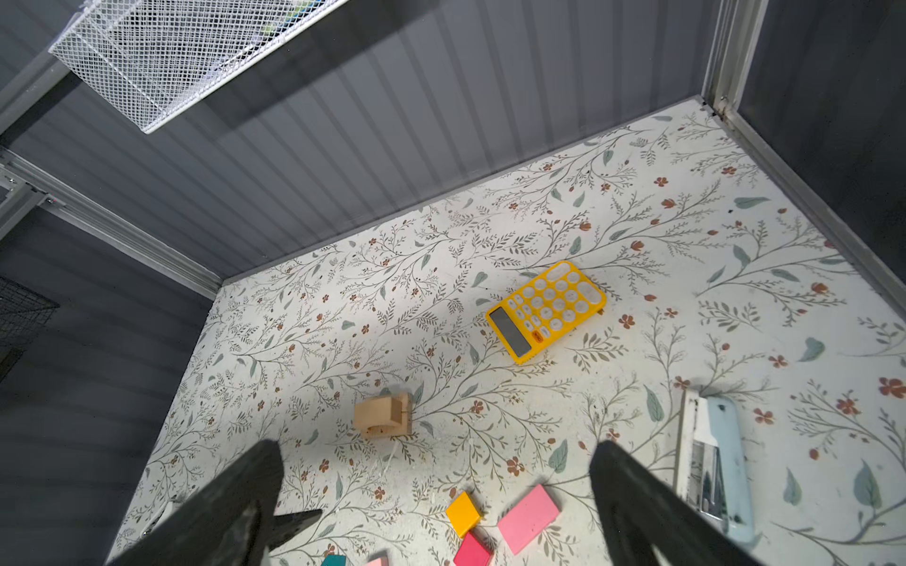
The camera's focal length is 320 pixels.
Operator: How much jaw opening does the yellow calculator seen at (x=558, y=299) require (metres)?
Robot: 0.083 m
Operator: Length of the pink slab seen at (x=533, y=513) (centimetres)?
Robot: 5.9 cm
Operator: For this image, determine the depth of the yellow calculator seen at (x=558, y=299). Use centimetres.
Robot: 42.1 cm
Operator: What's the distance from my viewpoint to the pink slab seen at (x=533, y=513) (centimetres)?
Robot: 31.9 cm
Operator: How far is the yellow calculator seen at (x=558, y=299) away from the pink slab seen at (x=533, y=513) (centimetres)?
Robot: 22.9 cm
